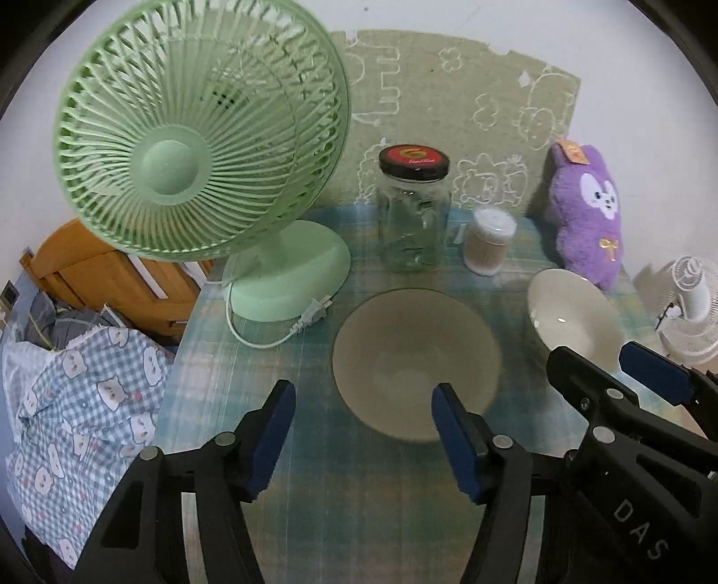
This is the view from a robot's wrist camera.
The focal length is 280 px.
Query: Work out how far the matte bowl at (415, 364) is from the camera's viewpoint. Answer in inches. Roughly is fine. Number only.
Result: 9
Query: please estimate depth for the black lid at (413, 165)
Answer in inches. Roughly is fine. Number only.
Result: 9
Query: Has the surface at (151, 251) got more than 4 inches of space between it and the camera? Return a boolean.
Result: True
Query: Find the depth of the glossy bowl at (572, 310). Answer in inches. Roughly is fine. Number only.
Result: 9
Query: Looking at this photo, is the green desk fan at (202, 135) farther from the camera than the purple plush rabbit at (586, 211)? Return a boolean.
Result: False
Query: In this image, which is closer: the cotton swab tub at (489, 241) or the surface at (200, 225)?
Result: surface at (200, 225)
Query: What's the camera depth reading for the surface at (563, 163), in inches? Roughly is fine. Number only.
Result: 10
